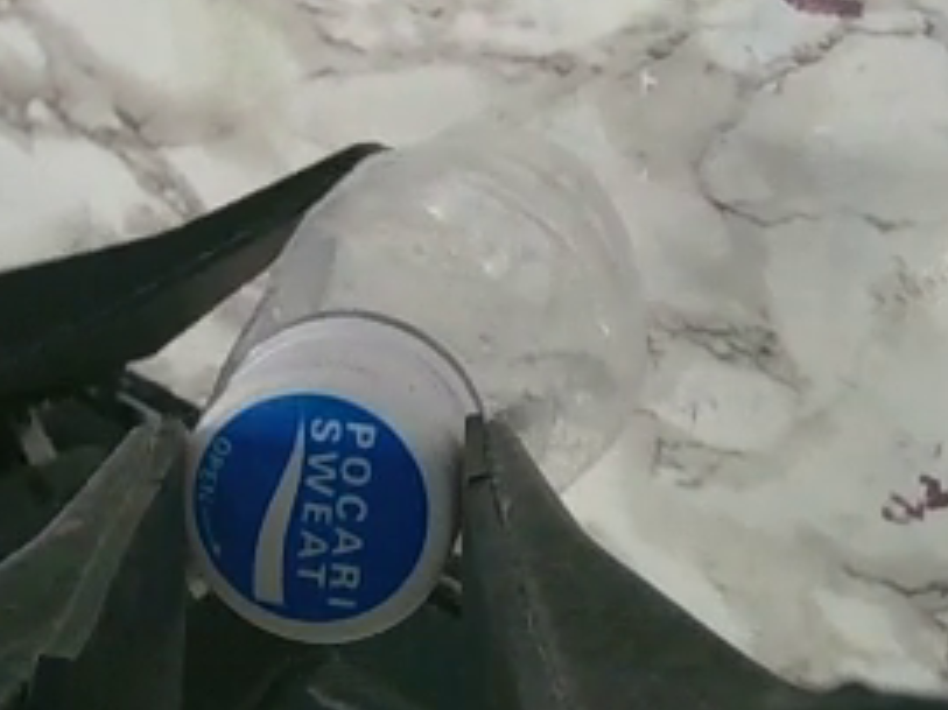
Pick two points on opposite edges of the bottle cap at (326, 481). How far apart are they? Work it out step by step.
True size: about 3.4 cm
Edge pixels: (301, 636), (353, 315)
Size in pixels = sqrt((353 - 301)^2 + (636 - 315)^2) = 325 px
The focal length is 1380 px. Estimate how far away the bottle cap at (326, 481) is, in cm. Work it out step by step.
Distance = focal length * true size / size in pixels = 1380 * 3.4 / 325 = 14.4 cm
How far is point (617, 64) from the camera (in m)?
0.379
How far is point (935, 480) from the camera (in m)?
0.353
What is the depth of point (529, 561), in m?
0.103
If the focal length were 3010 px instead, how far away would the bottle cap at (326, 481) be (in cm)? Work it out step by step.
Distance = focal length * true size / size in pixels = 3010 * 3.4 / 325 = 31.5 cm
